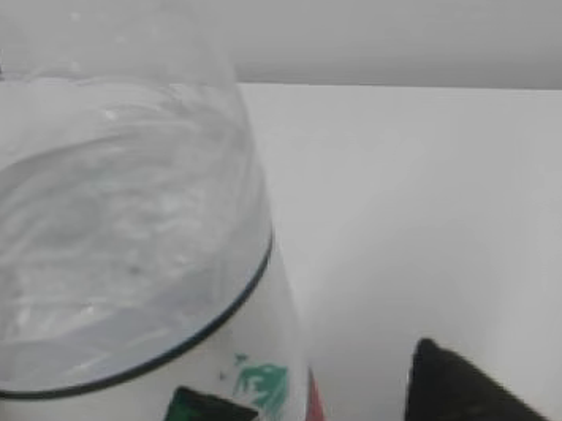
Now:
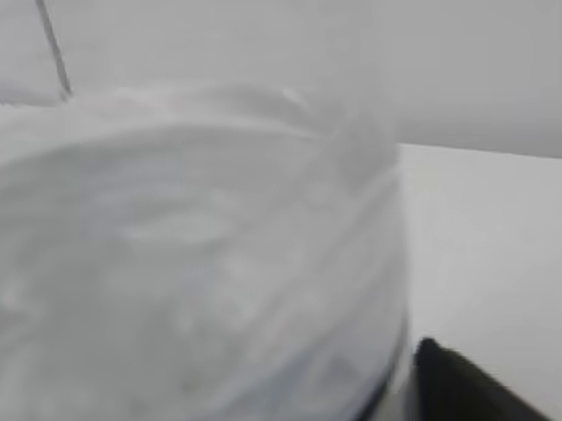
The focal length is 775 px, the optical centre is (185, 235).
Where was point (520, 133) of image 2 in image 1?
[377, 71]
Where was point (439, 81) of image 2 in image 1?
[312, 32]
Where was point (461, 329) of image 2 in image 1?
[327, 224]
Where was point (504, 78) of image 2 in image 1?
[361, 27]
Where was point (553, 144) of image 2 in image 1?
[403, 78]
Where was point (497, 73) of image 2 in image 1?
[356, 23]
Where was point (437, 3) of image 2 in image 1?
out of view
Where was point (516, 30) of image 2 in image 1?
out of view
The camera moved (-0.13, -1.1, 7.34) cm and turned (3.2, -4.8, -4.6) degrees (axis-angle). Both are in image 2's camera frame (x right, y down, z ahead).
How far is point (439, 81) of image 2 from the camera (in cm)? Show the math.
Match in image 1: (312, 32)
Lens distortion: small
Corrected for the turn = (312, 32) rotated by (-3.2, 4.8, 4.6) degrees = (392, 88)
Parallax in x = 392 - 439 = -47 px
Pixels from centre = 392 - 185 = 207 px
Depth = (focal length * move right - pixels from centre * move ahead) / parallax = (775 * (-0.13) - 207 * 7.34) / (-47) = (-100.75 - 1519.38) / (-47) = -1620.13 / (-47) = 34.5 cm
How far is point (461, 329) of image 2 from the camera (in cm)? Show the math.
Match in image 1: (327, 224)
Lens distortion: small
Corrected for the turn = (327, 224) rotated by (-3.2, 4.8, 4.6) degrees = (394, 282)
Parallax in x = 394 - 461 = -67 px
Pixels from centre = 394 - 185 = 209 px
Depth = (focal length * move right - pixels from centre * move ahead) / parallax = (775 * (-0.13) - 209 * 7.34) / (-67) = (-100.75 - 1534.06) / (-67) = -1634.81 / (-67) = 24.4 cm
